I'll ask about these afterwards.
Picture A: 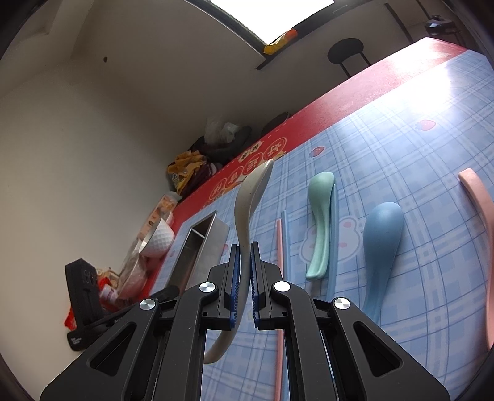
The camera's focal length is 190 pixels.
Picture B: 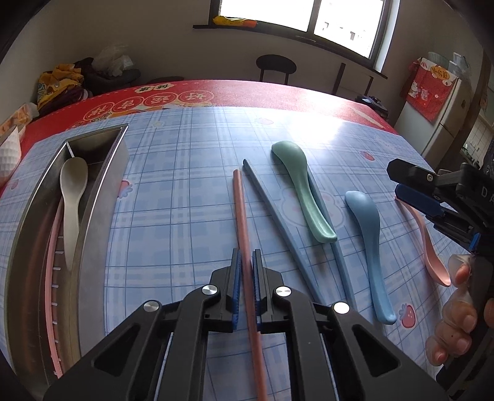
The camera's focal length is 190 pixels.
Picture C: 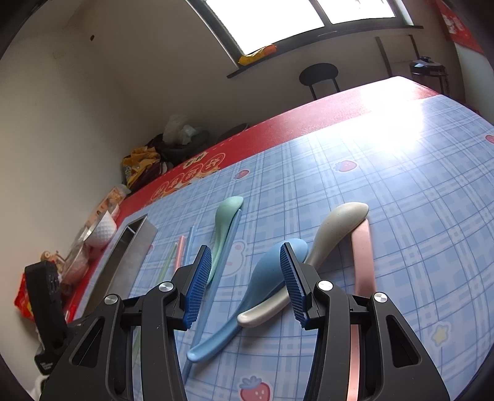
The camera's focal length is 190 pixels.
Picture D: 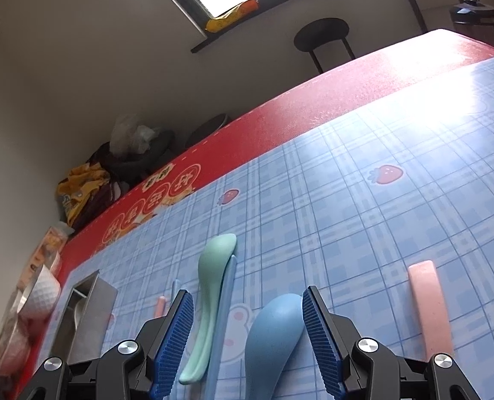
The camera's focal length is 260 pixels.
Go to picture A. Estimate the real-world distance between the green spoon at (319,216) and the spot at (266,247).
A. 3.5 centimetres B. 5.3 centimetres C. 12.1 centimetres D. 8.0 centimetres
D. 8.0 centimetres
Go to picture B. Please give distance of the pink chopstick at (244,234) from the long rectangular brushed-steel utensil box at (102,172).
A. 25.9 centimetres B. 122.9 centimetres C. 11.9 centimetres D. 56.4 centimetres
C. 11.9 centimetres
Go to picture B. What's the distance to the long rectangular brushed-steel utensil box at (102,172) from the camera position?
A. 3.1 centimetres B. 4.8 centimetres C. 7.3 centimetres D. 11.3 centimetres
D. 11.3 centimetres
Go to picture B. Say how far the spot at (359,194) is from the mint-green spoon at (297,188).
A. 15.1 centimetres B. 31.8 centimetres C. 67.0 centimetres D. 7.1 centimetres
D. 7.1 centimetres
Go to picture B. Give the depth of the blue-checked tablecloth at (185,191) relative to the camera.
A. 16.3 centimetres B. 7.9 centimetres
A. 16.3 centimetres
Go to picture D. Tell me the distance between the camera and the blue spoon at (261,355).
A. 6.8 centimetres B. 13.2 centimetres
B. 13.2 centimetres
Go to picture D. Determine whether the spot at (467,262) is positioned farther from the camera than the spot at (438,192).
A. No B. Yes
A. No
